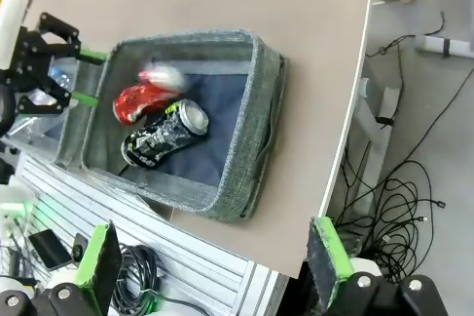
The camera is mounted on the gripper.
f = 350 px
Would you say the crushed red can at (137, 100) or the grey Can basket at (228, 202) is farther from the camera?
the crushed red can
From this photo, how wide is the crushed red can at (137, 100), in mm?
48 mm
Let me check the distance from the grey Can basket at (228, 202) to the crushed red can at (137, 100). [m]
0.225 m
